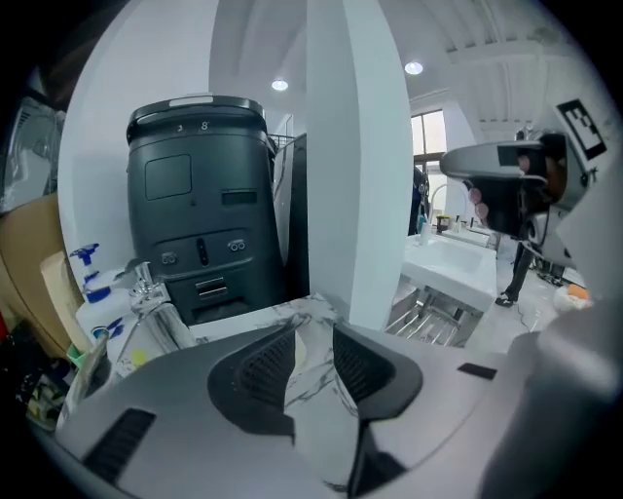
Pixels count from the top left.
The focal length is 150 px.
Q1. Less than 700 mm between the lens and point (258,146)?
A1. Yes.

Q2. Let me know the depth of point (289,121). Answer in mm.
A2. Point (289,121) has a depth from the camera of 3786 mm.

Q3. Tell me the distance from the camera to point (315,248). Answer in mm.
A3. The picture puts point (315,248) at a depth of 445 mm.

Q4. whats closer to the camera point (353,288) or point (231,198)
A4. Measured from the camera, the closer of point (353,288) and point (231,198) is point (353,288).

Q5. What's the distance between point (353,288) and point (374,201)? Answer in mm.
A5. Straight-line distance, point (353,288) to point (374,201): 196 mm.

